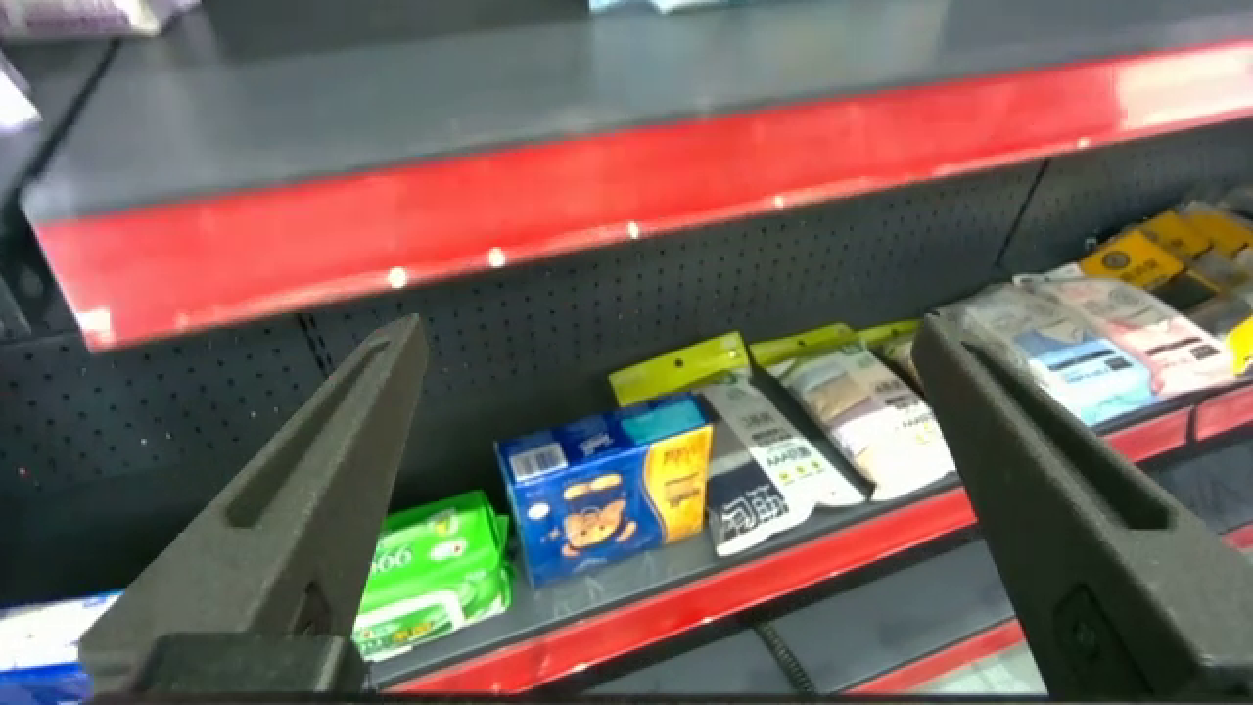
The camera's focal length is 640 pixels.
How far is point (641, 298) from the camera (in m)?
0.666
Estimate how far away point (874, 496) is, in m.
0.598
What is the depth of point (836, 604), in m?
0.944
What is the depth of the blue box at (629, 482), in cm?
50.4
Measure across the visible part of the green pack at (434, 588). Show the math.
Physical size: about 10.3 cm
Edge pixels: (403, 511), (451, 631)
Size in pixels = sqrt((451 - 403)^2 + (631 - 511)^2) = 129 px
